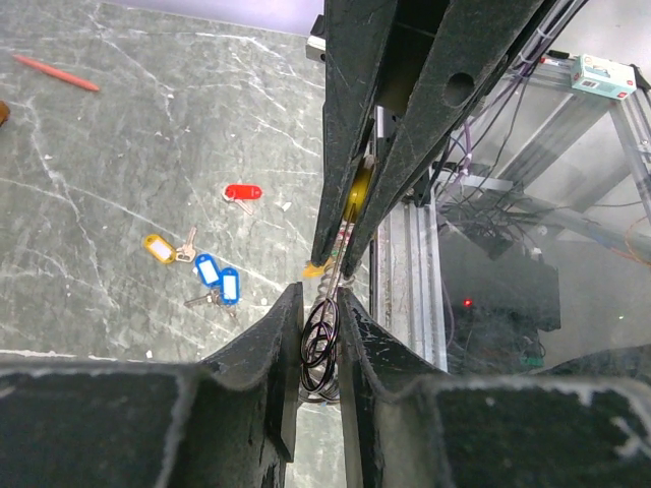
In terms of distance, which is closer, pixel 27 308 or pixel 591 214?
pixel 27 308

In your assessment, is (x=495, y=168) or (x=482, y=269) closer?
(x=482, y=269)

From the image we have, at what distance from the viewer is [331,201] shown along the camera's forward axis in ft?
0.462

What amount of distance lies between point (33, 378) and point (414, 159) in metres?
0.114

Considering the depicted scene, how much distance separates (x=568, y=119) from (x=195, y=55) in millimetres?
702

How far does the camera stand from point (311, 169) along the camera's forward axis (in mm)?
596

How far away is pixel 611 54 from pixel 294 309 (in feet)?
3.761

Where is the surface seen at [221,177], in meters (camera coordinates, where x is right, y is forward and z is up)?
(-0.147, 0.566, 0.098)

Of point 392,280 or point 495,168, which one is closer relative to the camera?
point 392,280

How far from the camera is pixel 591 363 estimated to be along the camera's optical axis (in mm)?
529

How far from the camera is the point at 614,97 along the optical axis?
782 millimetres

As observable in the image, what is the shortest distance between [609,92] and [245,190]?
738 mm

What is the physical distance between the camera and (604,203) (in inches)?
26.73

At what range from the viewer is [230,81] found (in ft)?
2.136

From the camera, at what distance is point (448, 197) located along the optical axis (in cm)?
61.9

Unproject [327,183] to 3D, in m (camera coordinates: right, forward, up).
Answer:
(0.001, 0.139, 0.022)

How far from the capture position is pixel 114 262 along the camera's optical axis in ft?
1.600

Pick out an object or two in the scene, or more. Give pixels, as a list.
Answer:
- keyring (320, 351)
